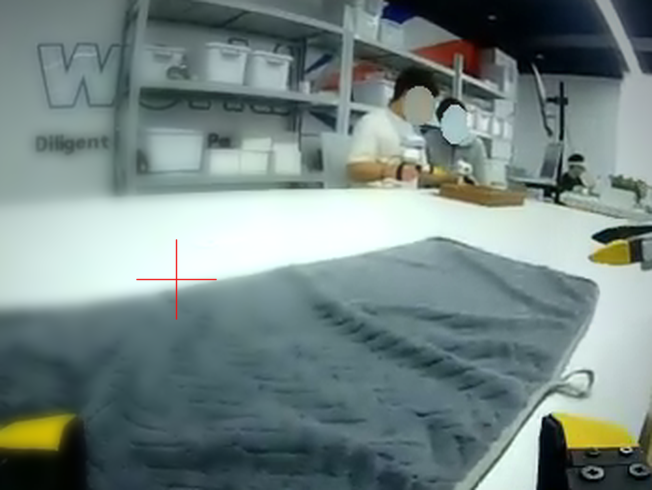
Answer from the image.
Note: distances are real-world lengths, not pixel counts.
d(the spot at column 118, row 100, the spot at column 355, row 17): 188.8 cm
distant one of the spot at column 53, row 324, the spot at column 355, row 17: The spot at column 355, row 17
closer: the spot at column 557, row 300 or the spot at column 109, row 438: The spot at column 109, row 438
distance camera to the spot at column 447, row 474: 17.6 cm
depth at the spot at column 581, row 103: 537.5 cm
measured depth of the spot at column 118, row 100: 234.0 cm
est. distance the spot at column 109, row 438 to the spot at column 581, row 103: 730.4 cm
